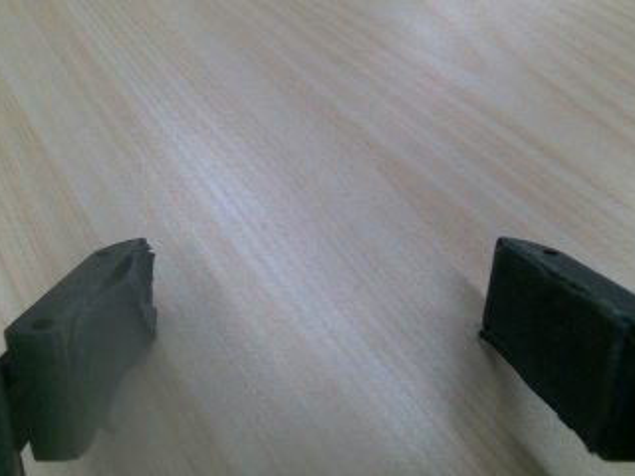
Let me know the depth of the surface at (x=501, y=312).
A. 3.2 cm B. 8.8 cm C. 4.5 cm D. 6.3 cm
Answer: B. 8.8 cm
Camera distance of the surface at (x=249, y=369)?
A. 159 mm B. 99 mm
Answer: B. 99 mm
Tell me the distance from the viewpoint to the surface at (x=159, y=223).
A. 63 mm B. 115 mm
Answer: B. 115 mm
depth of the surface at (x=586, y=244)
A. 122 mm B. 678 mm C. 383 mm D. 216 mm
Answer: A. 122 mm
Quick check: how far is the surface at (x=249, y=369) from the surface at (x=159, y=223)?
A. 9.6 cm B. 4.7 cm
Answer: B. 4.7 cm
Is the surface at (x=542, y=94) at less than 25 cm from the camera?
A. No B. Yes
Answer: B. Yes
